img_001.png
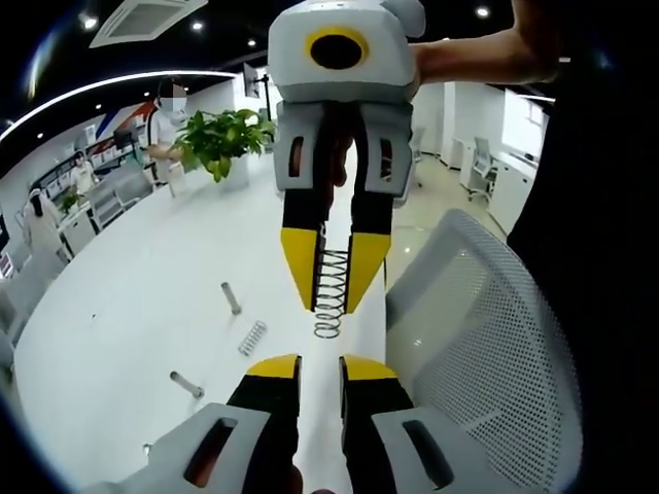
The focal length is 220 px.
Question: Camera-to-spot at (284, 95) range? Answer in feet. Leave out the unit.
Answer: 0.3

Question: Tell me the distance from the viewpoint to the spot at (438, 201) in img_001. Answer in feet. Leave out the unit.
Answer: 8.4

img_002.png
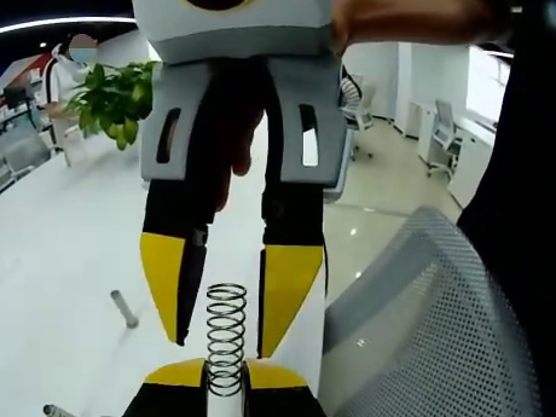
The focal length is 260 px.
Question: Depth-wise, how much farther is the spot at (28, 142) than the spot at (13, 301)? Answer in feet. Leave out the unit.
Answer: 3.7

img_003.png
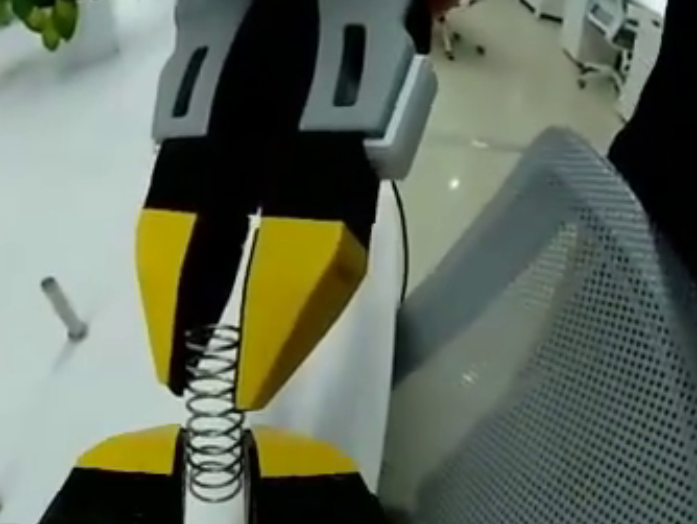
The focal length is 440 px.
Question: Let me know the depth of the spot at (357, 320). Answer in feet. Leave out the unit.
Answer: 1.0

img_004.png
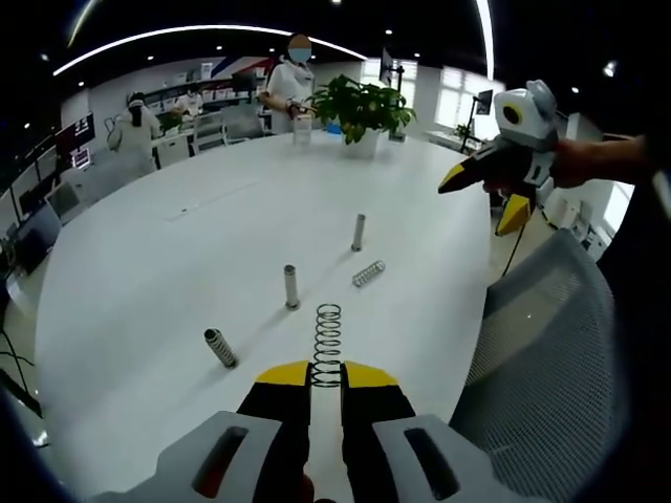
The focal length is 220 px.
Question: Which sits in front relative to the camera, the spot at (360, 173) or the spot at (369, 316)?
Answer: spot at (369, 316)

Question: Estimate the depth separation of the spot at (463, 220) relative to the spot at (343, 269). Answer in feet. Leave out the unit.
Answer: 0.5

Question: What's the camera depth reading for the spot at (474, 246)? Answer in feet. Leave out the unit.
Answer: 1.2

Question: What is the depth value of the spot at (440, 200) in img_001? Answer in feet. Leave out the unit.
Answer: 8.4

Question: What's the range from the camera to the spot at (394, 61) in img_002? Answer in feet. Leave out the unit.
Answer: 13.6

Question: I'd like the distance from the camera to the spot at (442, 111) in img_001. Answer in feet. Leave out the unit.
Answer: 12.1

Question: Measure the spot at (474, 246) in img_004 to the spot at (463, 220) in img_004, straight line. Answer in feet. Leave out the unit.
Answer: 0.4

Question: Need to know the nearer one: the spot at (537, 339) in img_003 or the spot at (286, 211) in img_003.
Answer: spot at (286, 211) in img_003

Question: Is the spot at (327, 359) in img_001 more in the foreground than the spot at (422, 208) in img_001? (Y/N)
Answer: Y

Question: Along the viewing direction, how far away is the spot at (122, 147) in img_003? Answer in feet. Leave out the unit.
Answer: 1.4

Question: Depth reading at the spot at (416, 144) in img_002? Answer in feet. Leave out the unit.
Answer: 13.2

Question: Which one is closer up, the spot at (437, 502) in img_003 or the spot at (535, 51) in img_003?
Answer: spot at (437, 502) in img_003

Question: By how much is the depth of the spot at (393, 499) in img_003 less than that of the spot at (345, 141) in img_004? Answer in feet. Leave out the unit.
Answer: 1.6

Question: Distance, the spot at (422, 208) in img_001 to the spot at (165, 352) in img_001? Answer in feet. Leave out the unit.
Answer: 8.8

